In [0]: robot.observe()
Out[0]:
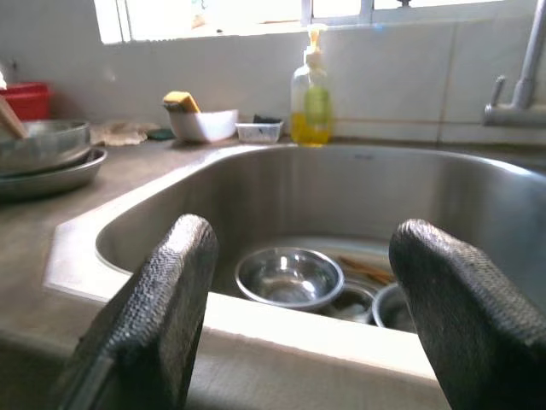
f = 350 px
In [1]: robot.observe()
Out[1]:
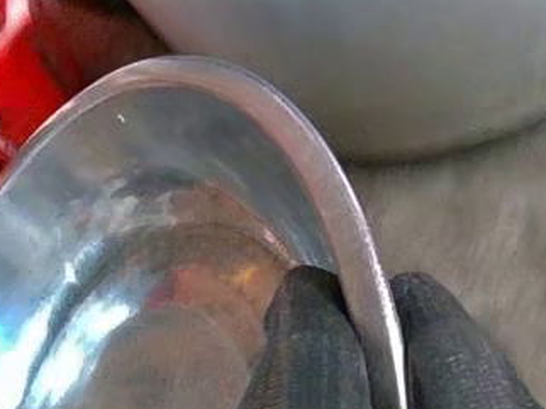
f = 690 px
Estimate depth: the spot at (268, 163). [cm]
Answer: Depth: 12.4 cm.
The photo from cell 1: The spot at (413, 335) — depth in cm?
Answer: That's 7.5 cm.
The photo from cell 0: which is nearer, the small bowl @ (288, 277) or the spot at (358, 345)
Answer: That would be the spot at (358, 345).
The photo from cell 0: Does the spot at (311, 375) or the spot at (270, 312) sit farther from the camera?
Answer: It's the spot at (270, 312).
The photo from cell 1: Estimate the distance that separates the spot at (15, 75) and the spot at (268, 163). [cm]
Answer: Looks like 19.5 cm.
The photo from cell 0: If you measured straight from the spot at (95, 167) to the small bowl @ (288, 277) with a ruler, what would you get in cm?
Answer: ~32.9 cm
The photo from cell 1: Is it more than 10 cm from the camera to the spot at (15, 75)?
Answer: Yes.
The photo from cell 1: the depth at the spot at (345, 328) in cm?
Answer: I'd estimate 7.5 cm.
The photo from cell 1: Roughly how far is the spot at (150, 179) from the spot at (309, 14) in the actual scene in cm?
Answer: Looks like 5.4 cm.
